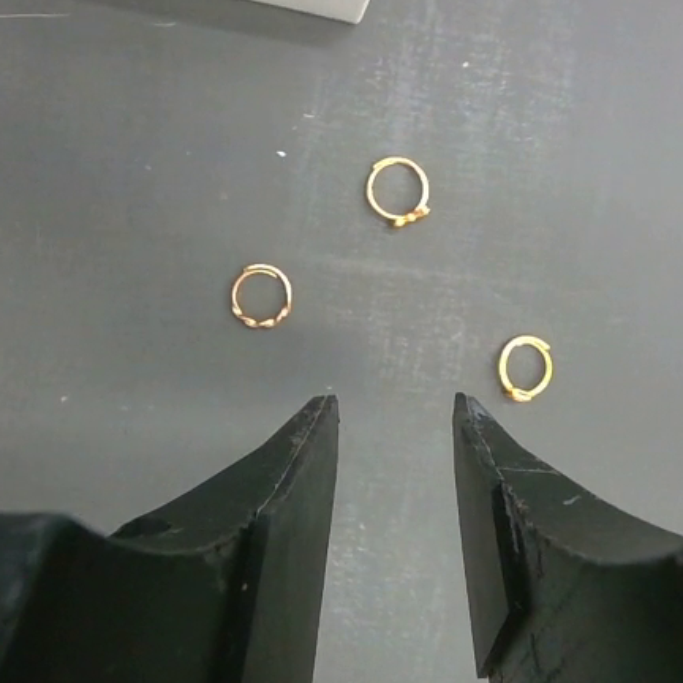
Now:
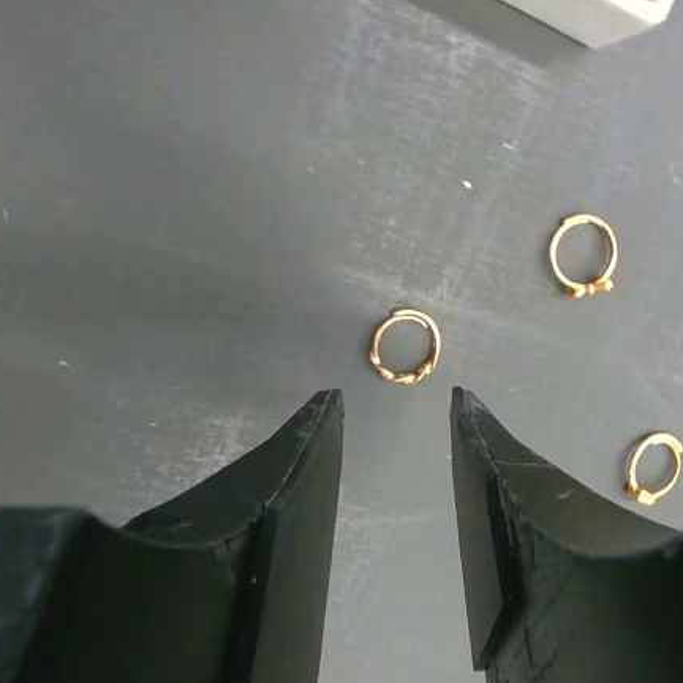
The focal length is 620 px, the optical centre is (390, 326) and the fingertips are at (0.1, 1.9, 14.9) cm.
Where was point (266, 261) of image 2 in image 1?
[129, 247]
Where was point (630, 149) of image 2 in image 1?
[416, 96]
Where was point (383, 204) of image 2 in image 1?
[214, 184]
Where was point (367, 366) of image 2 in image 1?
[232, 318]
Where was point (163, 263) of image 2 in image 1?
[46, 264]
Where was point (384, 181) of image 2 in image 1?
[211, 164]
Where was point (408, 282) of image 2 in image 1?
[252, 242]
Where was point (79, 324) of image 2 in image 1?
out of view
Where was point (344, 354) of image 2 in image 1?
[210, 312]
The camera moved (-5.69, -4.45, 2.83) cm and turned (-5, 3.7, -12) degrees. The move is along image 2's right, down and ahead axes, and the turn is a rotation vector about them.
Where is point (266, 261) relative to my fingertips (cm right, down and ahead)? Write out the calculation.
Match in image 1: (129, 247)
Lens distortion: small
With the camera's turn undone = (129, 247) rotated by (5, -3.7, 12) degrees = (104, 129)
Parallax in x = 104 - 266 = -162 px
Pixels from centre = 104 - 390 = -286 px
Depth = (focal length · move right - pixels from centre · move ahead) / parallax = (620 · (-5.69) - (-286) · 2.83) / (-162) = (-3527.8 - (-809.38)) / (-162) = -2718.42 / (-162) = 16.8 cm
Right of the camera = (x - centre x) · depth / focal length = (266 - 390) · 16.8 / 620 = -3.4 cm
Down from the camera = (y - centre y) · depth / focal length = (261 - 326) · 16.8 / 620 = -1.8 cm
From the fingertips = (right, down, depth) - fingertips = (-3.4, -1.8, 16.8) - (0.1, 1.9, 14.9) = (-3.5, -3.7, 1.9) cm
Between the fingers? no
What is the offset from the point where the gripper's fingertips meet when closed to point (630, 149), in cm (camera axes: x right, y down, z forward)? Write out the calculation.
Match in image 1: (416, 96)
Lens distortion: small
With the camera's turn undone = (416, 96) rotated by (5, -3.7, 12) degrees = (431, 40)
Parallax in x = 431 - 630 = -199 px
Pixels from centre = 431 - 390 = 41 px
Depth = (focal length · move right - pixels from centre · move ahead) / parallax = (620 · (-5.69) - 41 · 2.83) / (-199) = (-3527.8 - 116.03) / (-199) = -3643.83 / (-199) = 18.3 cm
Right of the camera = (x - centre x) · depth / focal length = (630 - 390) · 18.3 / 620 = 7.1 cm
Down from the camera = (y - centre y) · depth / focal length = (149 - 326) · 18.3 / 620 = -5.2 cm
From the fingertips = (right, down, depth) - fingertips = (7.1, -5.2, 18.3) - (0.1, 1.9, 14.9) = (7.0, -7.1, 3.4) cm
Between the fingers? no
